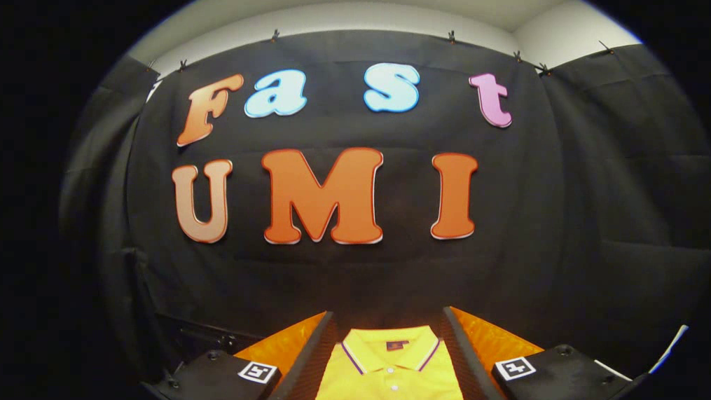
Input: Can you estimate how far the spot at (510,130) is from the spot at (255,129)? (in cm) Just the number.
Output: 100.8
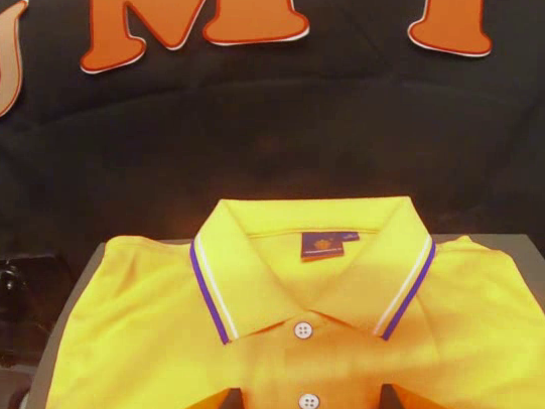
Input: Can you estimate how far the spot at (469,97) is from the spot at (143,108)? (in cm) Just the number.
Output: 63.1
